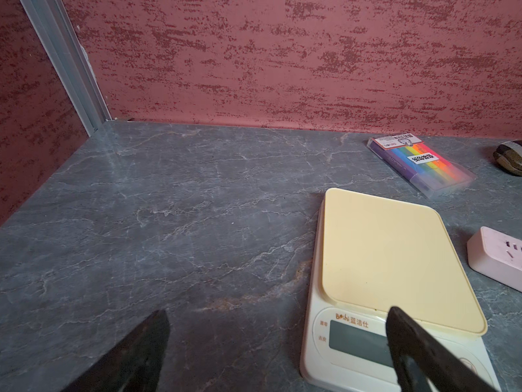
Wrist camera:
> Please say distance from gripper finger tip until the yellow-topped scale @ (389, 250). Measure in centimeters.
15.0cm
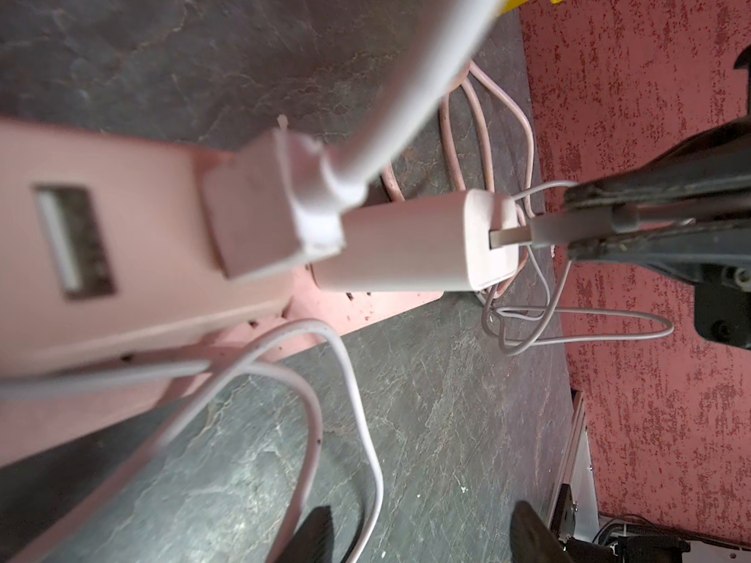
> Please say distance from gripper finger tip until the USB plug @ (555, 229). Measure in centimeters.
8.0cm
